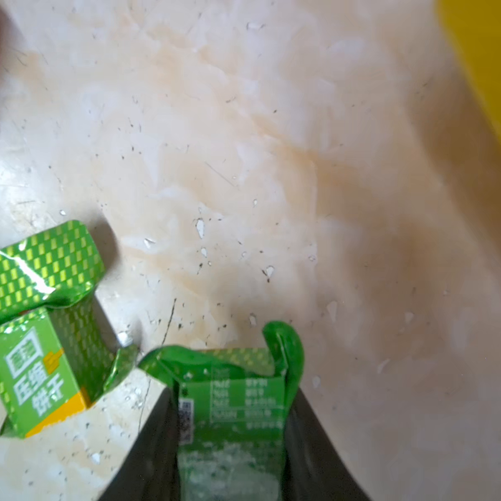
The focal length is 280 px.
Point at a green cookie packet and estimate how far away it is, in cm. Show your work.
Location: (13, 303)
Edge pixels: (2, 249), (79, 411)
Size in pixels = sqrt((79 - 2)^2 + (411 - 249)^2) = 179 px
Actual size: about 6.5 cm
Depth = focal length * actual size / size in pixels = 280 * 6.5 / 179 = 10.2 cm
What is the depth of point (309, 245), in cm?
14.1
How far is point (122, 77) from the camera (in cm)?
12.4
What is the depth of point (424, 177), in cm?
14.6
